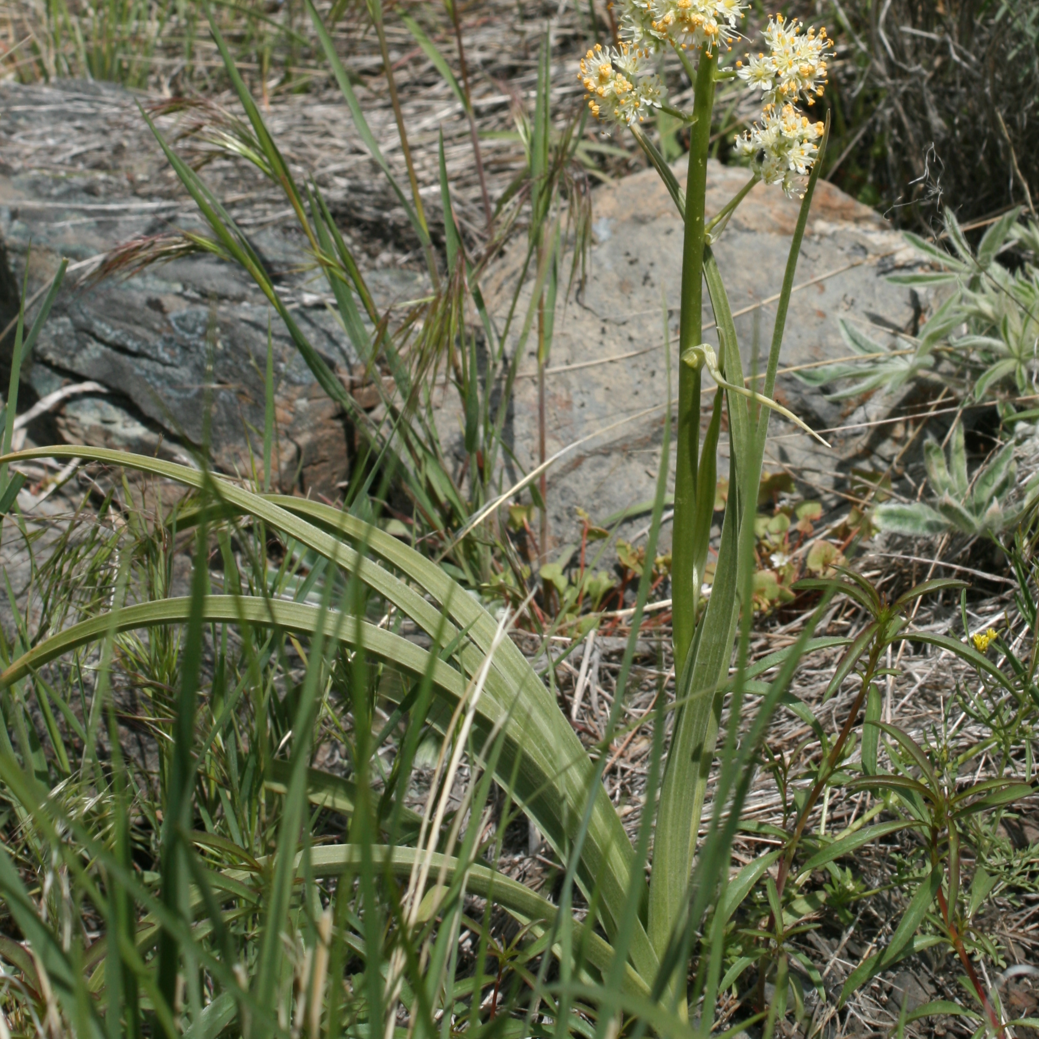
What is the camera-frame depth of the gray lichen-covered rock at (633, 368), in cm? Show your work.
Edges: (527, 342), (891, 339)
True size parallel to the image plane ≈ 12.8 cm
Size in pixels = √((891 - 527)² + (342 - 339)²) = 364 px
Focal length ≈ 4370 px
Distance from the camera = focal length · true size / size in pixels = 4370 · 12.8 / 364 = 153.7 cm
